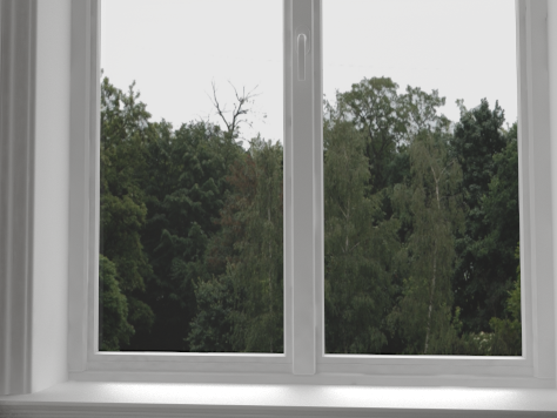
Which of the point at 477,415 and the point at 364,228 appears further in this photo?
the point at 364,228

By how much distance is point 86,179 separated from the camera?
2.47m

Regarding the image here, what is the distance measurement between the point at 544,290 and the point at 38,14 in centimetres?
127

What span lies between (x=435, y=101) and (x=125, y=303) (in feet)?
2.86

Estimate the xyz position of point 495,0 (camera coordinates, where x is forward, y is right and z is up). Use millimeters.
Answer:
(2465, 503, 486)

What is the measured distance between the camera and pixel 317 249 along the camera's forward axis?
2.44m

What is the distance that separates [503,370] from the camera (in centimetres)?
239

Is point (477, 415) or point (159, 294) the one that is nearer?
point (477, 415)

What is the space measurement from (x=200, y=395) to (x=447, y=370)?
1.95 ft

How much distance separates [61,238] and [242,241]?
0.42 metres

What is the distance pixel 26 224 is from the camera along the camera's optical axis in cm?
216

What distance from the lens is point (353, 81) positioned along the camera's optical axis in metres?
2.47

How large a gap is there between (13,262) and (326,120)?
0.81 metres

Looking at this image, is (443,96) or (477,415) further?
(443,96)

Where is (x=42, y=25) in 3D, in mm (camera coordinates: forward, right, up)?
(2241, -514, 402)

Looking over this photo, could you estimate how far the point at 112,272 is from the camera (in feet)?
8.14

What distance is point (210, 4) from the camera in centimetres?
251

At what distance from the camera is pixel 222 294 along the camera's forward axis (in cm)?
246

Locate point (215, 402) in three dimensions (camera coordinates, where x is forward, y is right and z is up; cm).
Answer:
(204, -12, -38)

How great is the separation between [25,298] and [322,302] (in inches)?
27.1

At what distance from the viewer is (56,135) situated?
7.71 feet

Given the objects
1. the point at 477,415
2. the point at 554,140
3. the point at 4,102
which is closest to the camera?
the point at 477,415

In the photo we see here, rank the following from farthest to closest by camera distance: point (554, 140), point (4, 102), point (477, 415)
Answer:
point (554, 140)
point (4, 102)
point (477, 415)
